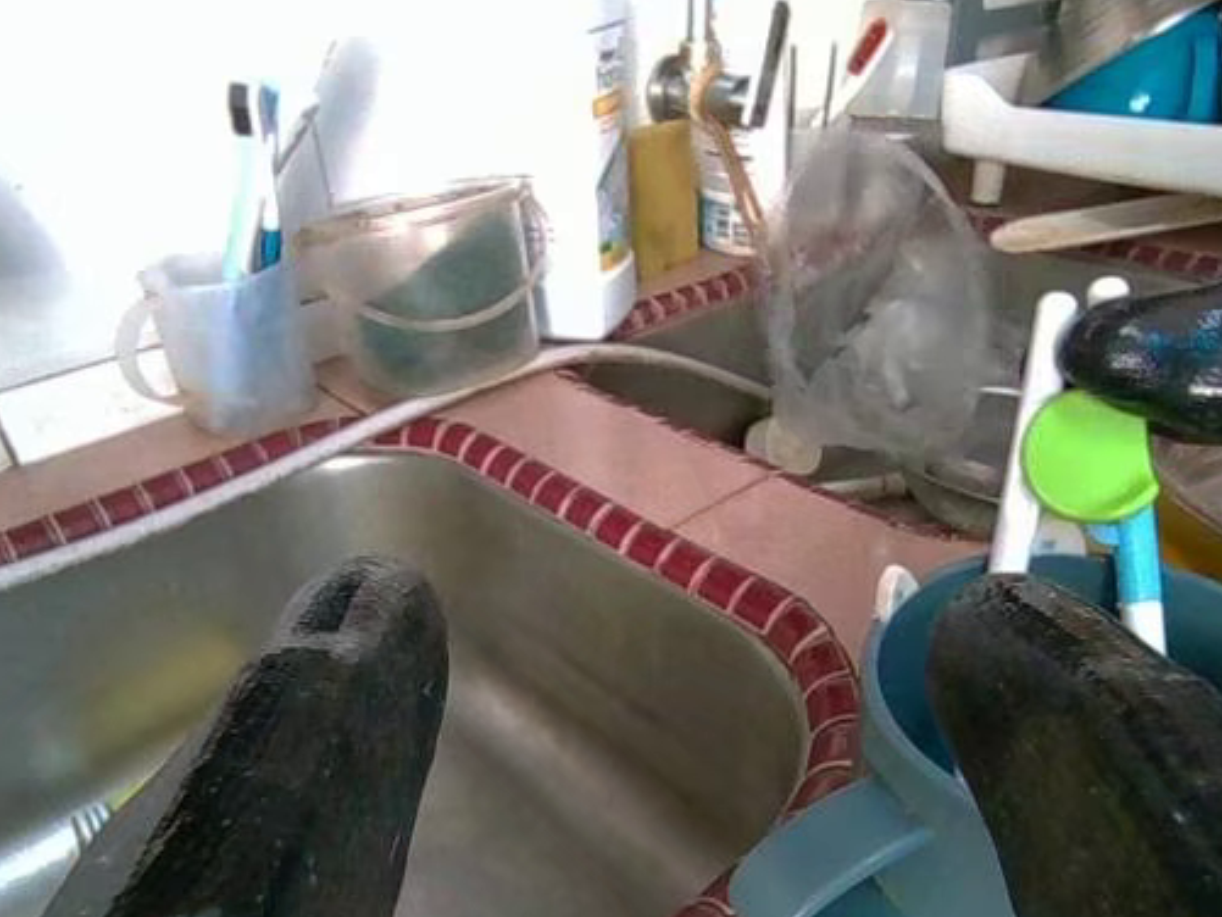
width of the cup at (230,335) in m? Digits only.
0.088
